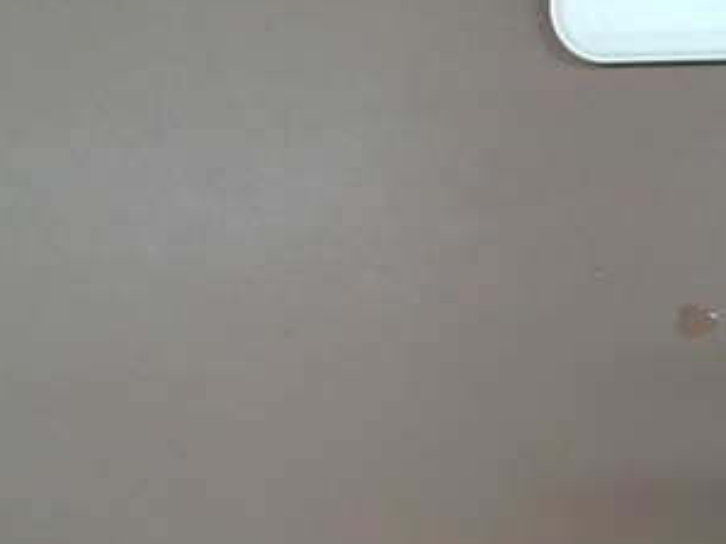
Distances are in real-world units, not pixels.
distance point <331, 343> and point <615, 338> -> 7.3 in.
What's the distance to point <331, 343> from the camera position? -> 24.7 in.
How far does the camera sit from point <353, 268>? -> 24.6 in.
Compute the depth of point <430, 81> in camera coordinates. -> 24.2 in.
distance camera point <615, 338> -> 23.6 in.
